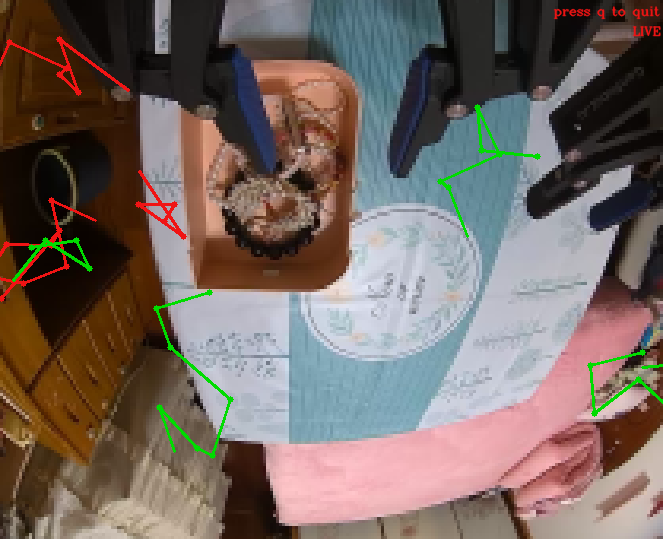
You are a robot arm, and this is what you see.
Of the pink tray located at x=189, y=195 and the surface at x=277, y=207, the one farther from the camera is the surface at x=277, y=207.
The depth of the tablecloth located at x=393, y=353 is 365 mm.
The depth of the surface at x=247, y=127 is 83 mm.
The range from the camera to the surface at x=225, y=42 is 177 mm.
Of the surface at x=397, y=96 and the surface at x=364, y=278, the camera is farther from the surface at x=364, y=278.
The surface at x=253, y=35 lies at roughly 177 mm from the camera.
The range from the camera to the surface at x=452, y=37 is 47 mm.
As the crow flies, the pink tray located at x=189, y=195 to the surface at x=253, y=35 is 141 mm.
